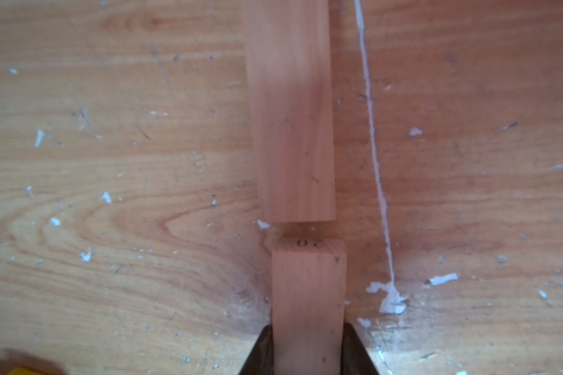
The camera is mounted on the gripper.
Q: you're the gripper. is the plain wooden block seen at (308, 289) less than 1 cm from your fingertips?
A: no
